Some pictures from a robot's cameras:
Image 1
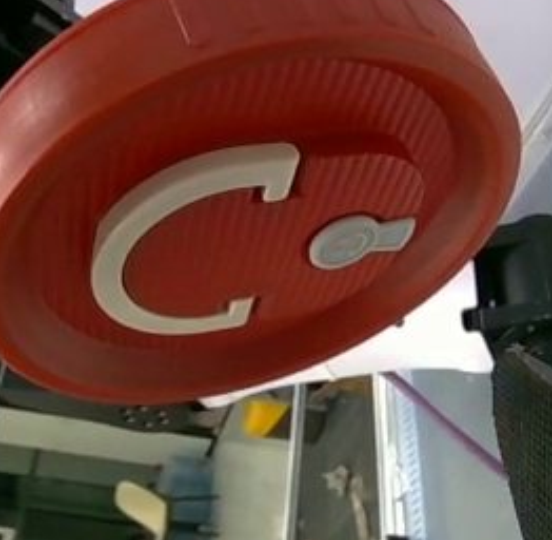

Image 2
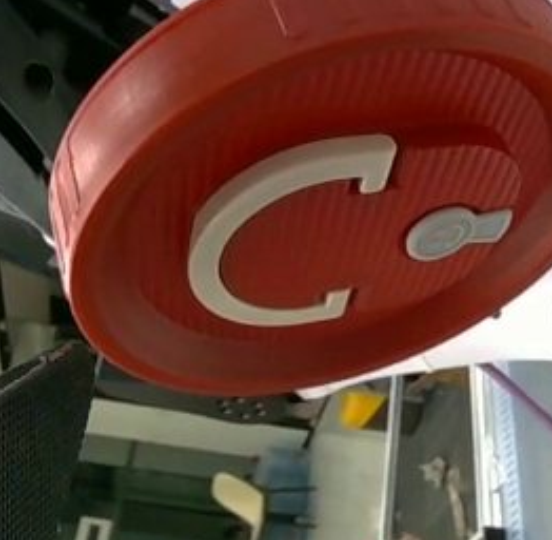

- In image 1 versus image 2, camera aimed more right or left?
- right
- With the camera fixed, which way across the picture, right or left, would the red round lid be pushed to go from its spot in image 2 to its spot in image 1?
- left
